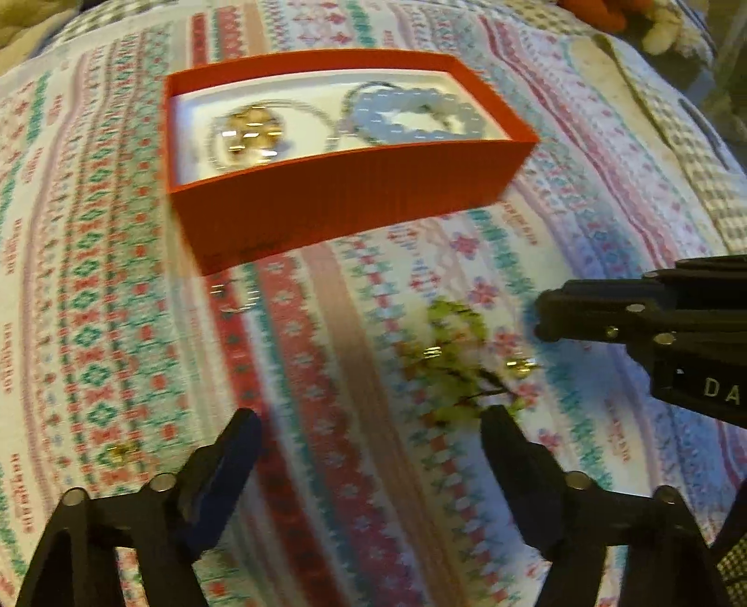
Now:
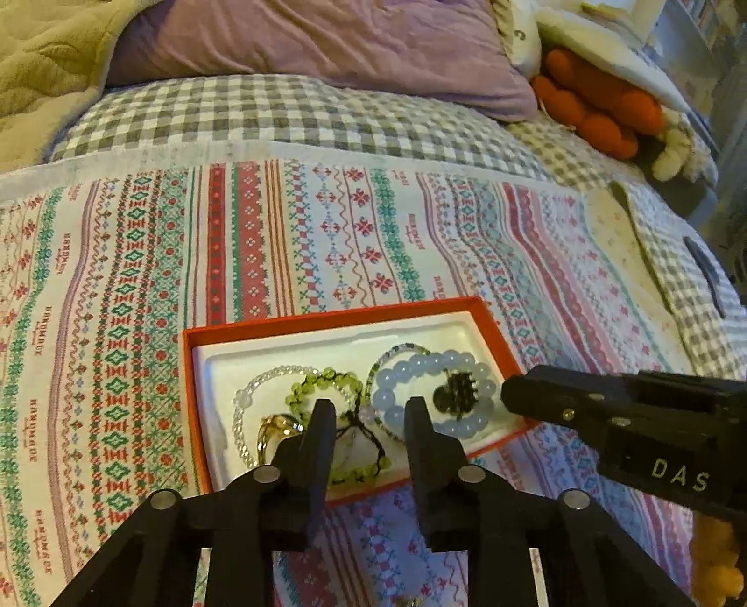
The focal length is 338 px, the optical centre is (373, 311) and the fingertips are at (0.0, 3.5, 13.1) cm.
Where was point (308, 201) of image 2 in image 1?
[286, 21]
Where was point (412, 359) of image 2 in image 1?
[390, 91]
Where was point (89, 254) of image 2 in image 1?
[79, 102]
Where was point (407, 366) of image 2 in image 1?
[386, 94]
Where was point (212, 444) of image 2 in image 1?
[181, 158]
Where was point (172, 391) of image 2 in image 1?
[153, 165]
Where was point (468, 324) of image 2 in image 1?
[448, 79]
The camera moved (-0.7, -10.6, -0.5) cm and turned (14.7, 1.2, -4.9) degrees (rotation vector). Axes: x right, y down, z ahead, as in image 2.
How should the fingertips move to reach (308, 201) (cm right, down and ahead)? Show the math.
Match in image 1: (286, 21)
Lens distortion: too large to triangulate
Estimated depth: about 26.8 cm
Right of the camera: about -5.4 cm
Down from the camera: about -9.2 cm
From the fingertips = (right, down, depth) - fingertips = (-5.4, -9.2, 26.8) - (0.0, 3.5, 13.1) = (-5.4, -12.7, 13.7) cm
Between the fingers? no
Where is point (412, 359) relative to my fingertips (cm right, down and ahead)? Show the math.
Match in image 1: (390, 91)
Lens distortion: too large to triangulate
Estimated depth: about 19.3 cm
Right of the camera = (x - centre x) * depth / focal length = (412 - 373) * 19.3 / 338 = 2.2 cm
Down from the camera = (y - centre y) * depth / focal length = (359 - 311) * 19.3 / 338 = 2.7 cm
From the fingertips = (right, down, depth) - fingertips = (2.2, 2.7, 19.3) - (0.0, 3.5, 13.1) = (2.2, -0.8, 6.2) cm
Between the fingers? no
